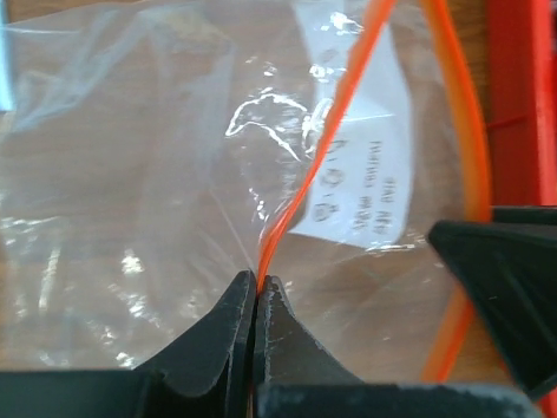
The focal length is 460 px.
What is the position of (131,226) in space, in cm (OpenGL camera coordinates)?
(-10.3, -1.2, -32.3)

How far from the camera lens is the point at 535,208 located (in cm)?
19.6

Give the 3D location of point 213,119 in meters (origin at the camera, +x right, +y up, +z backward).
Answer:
(-0.048, 0.065, -0.335)

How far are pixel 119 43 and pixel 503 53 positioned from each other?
0.29m

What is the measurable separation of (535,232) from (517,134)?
200mm

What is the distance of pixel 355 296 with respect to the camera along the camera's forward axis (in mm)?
355

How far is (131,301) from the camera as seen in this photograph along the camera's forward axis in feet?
1.06

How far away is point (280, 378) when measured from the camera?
0.07m

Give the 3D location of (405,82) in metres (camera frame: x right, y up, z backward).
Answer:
(0.101, 0.101, -0.362)

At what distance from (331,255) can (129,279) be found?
0.486 ft

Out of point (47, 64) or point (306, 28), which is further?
point (306, 28)

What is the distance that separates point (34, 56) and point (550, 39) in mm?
349

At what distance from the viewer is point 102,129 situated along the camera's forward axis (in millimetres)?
320

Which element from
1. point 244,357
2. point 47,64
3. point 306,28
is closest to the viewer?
point 244,357

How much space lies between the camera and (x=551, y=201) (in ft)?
0.99

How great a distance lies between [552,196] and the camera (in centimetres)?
30.2

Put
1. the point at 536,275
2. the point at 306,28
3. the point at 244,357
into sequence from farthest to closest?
the point at 306,28 > the point at 536,275 > the point at 244,357

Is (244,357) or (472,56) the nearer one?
(244,357)

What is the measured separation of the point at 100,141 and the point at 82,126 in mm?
16

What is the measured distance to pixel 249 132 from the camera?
340 millimetres

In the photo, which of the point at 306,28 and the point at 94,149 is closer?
the point at 94,149

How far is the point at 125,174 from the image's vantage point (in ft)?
1.06

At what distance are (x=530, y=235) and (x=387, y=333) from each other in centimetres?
21.5
